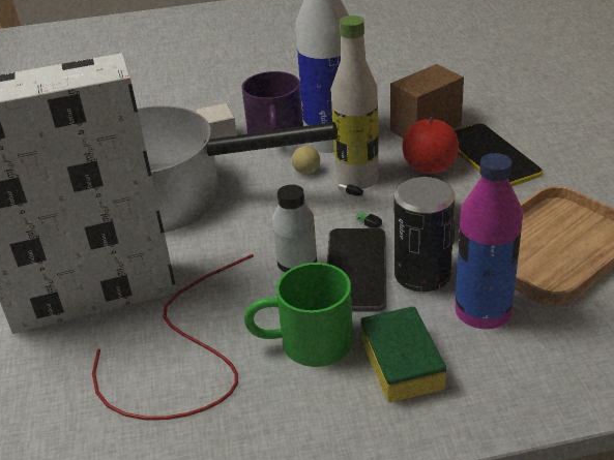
How far from the camera would you say the bottle at 489,247 is?

approx. 81.7 cm

If I drew a straight line from the box at 426,98 to the bottle at 489,247, how long would it be?

approx. 39.1 cm

how far away is the spot at 380,208 from the camera in this shot

approx. 107.4 cm

From where this photo was taken, how far away is the phone at 361,265?

approx. 97.3 cm

Let me know the depth of the spot at 28,388.

approx. 86.5 cm

